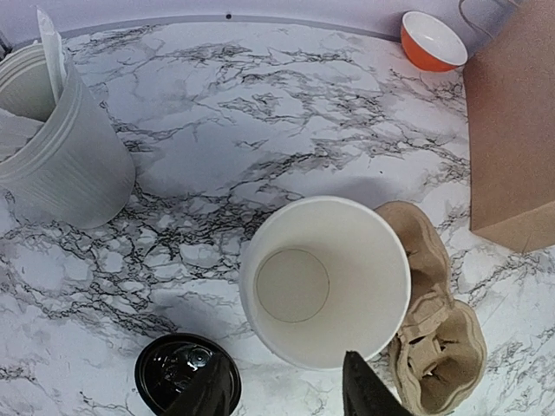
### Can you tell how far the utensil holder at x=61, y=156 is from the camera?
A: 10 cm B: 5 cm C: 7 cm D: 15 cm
D

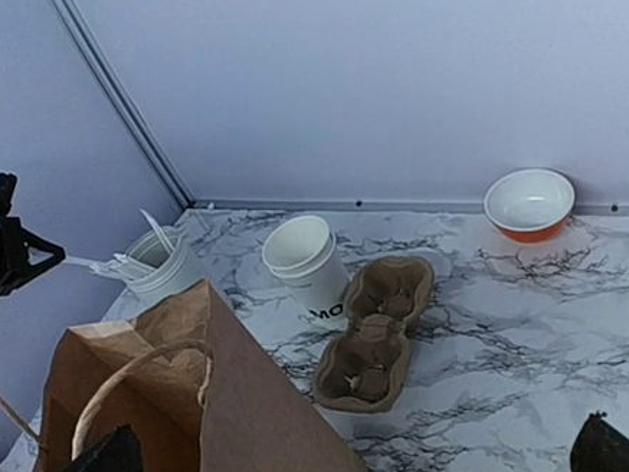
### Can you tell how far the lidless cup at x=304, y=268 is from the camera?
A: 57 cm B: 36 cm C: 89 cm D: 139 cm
A

